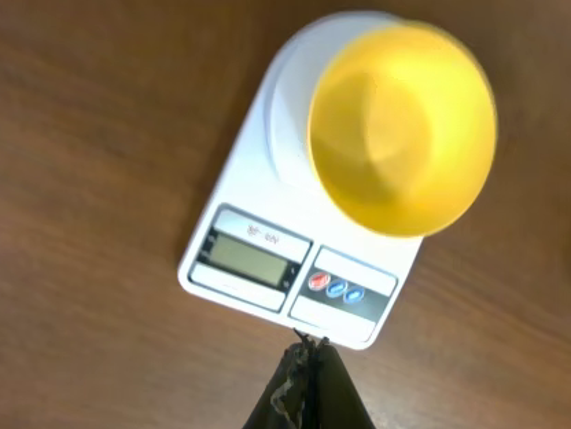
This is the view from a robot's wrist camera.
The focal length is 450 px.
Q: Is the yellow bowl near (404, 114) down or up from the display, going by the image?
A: up
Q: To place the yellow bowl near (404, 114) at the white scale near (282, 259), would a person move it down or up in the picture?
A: down
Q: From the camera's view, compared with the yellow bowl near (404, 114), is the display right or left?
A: left
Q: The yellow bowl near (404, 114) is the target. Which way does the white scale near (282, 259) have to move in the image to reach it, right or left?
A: right
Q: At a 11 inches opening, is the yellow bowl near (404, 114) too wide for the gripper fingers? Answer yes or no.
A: no
